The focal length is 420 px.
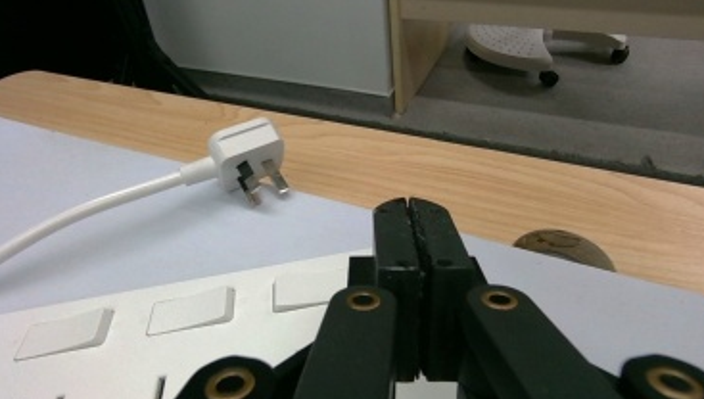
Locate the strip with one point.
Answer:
[110,359]

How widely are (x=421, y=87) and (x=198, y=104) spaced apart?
51.44 inches

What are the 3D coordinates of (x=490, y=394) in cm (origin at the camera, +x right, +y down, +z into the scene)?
(2.2, 3.1, 6.4)

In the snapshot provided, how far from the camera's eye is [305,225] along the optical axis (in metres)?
0.209

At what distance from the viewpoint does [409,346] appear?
77 mm

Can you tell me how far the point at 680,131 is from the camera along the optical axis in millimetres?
1211

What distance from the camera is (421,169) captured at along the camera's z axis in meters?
0.266

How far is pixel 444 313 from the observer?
77 millimetres

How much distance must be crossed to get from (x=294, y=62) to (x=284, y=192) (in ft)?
4.323

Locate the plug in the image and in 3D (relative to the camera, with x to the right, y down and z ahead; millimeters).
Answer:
(248,154), at (-52, -22, 211)

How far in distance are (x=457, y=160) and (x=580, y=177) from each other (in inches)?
2.92

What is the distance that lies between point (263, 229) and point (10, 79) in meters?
0.409

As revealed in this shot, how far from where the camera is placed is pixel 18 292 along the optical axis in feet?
0.644

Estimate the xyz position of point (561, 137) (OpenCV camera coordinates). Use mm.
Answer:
(644, -192, 1253)

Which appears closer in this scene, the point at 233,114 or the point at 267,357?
the point at 267,357

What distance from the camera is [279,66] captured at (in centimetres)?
147.9

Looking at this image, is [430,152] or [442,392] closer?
[442,392]

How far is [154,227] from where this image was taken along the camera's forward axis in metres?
0.220

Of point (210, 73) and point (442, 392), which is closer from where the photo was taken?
point (442, 392)
